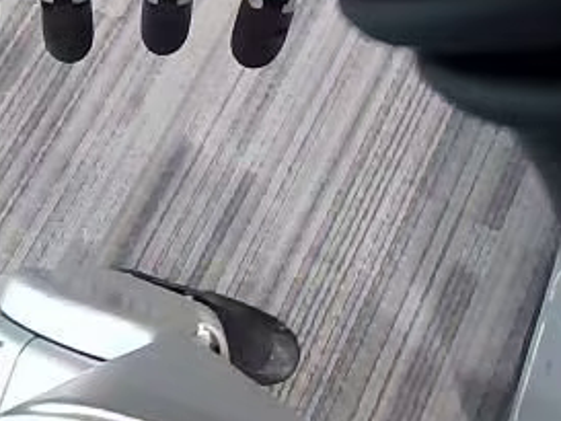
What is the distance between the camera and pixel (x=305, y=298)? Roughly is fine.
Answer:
61cm
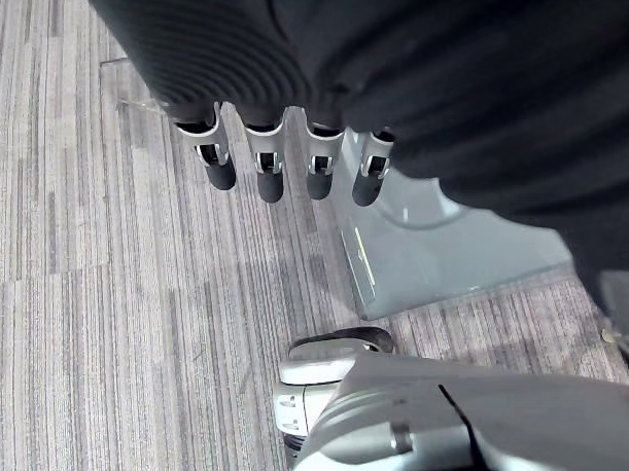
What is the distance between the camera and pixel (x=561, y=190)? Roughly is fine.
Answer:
8cm
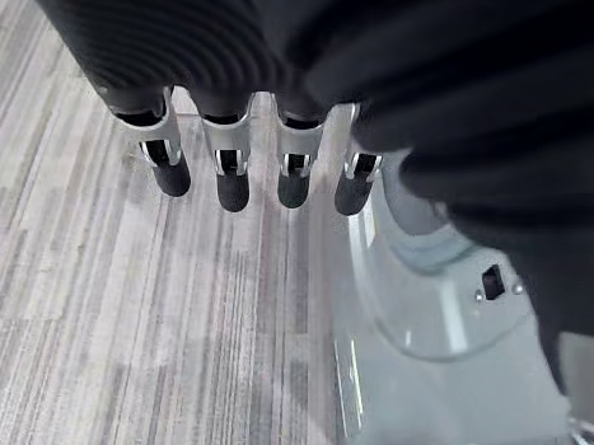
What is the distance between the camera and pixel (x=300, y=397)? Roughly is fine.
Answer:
57cm
